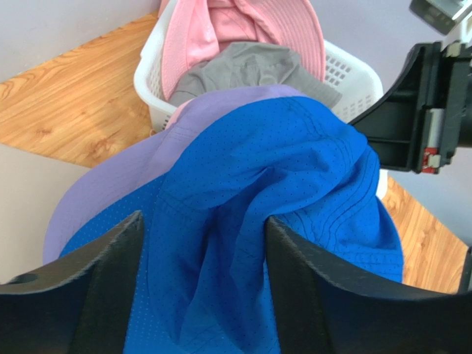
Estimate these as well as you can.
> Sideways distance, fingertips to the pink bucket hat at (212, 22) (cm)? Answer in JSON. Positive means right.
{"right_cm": 0.8}
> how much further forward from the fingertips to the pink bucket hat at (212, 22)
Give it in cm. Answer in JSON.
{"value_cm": 40.5}
